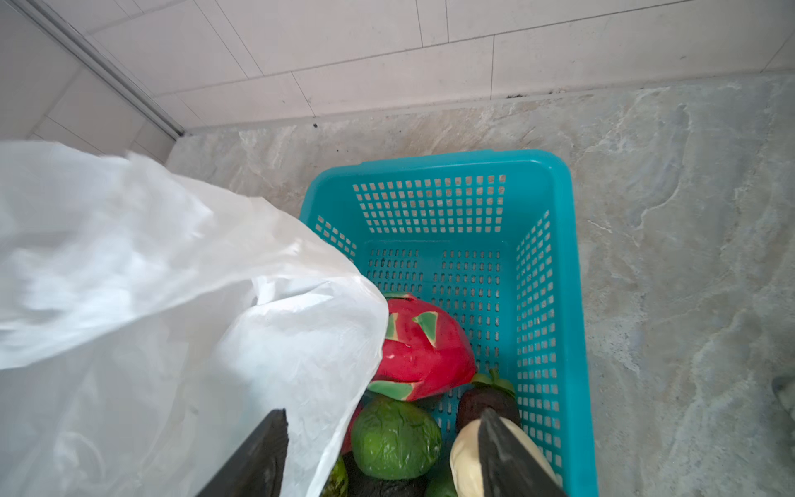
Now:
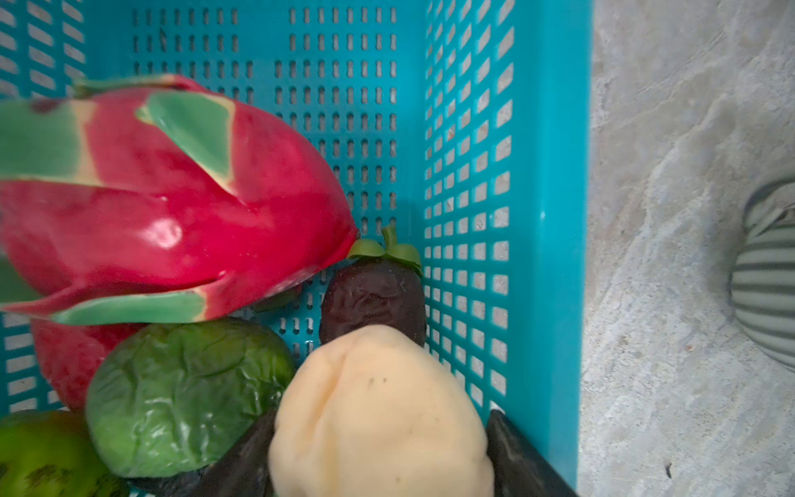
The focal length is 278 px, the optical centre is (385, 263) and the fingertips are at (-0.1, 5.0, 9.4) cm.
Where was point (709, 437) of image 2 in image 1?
out of view
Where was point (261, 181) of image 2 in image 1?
[442, 342]
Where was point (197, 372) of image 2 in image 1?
[407, 422]
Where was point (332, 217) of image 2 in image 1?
[466, 359]
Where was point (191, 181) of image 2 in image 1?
[419, 340]
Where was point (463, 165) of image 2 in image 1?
[535, 341]
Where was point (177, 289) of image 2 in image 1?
[405, 382]
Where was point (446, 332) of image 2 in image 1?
[532, 437]
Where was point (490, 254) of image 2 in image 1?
[550, 390]
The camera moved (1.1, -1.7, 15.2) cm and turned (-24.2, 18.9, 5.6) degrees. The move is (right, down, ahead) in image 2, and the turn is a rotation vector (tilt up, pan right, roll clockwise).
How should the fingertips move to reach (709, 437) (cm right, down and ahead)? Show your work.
Match in image 1: out of view, so can't triangulate
Depth ≈ 18.2 cm
Right of the camera ≈ 21.4 cm
Down from the camera ≈ 10.6 cm
Offset = (right, down, depth) - fingertips = (21.4, 10.6, 18.2) - (-0.1, 5.0, 9.4) = (21.5, 5.6, 8.8) cm
Is that point where the fingertips would close? no
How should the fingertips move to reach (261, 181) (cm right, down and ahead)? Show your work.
Match in image 1: (442, 342)
Lens distortion: small
Corrected for the turn = (442, 342) rotated by (24.2, -18.9, -5.6) degrees = (349, 220)
Shift in x = 349 - 261 = 88 px
Pixels from centre = 349 - 385 = -36 px
Depth = (focal length × move right - pixels from centre × move ahead) / shift = (278 × 1.1 - (-36) × 15.2) / 88 = (305.8 - (-547.2)) / 88 = 853 / 88 = 9.7 cm
Right of the camera ≈ -4.3 cm
Down from the camera ≈ -2.7 cm
Offset = (right, down, depth) - fingertips = (-4.3, -2.7, 9.7) - (-0.1, 5.0, 9.4) = (-4.2, -7.7, 0.3) cm
Is that point where the fingertips would close? no
